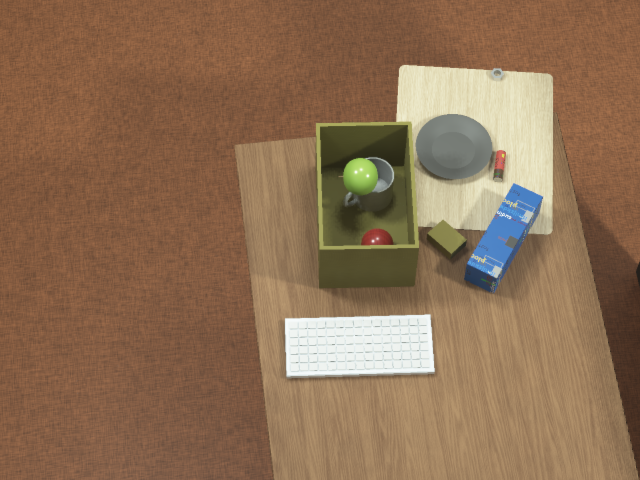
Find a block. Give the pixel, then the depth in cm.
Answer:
[446,239], 361.5 cm

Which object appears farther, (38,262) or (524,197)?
(38,262)

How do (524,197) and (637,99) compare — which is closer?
(524,197)

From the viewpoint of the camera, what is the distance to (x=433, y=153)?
3743mm

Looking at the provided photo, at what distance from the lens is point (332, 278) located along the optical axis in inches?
139.78

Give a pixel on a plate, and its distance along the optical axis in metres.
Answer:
(454,146), 3.752 metres

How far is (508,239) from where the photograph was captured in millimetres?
3565

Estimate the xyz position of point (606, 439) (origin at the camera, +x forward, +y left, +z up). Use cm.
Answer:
(343.2, -57.3, -39.9)

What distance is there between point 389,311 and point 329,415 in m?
0.27

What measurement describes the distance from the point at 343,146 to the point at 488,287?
0.43 metres

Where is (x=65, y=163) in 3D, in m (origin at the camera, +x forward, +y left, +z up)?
(4.735, 0.702, 0.211)

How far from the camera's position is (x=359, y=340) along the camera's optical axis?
351.5 centimetres

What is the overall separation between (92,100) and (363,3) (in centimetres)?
84.0

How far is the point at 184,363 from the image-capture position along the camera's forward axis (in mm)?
4448

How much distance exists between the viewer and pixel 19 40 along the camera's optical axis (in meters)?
4.93

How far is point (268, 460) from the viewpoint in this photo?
14.176ft

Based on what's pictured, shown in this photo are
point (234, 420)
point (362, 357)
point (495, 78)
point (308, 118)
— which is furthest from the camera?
point (308, 118)

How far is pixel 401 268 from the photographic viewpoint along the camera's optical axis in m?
3.52

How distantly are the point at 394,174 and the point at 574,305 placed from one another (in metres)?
0.48
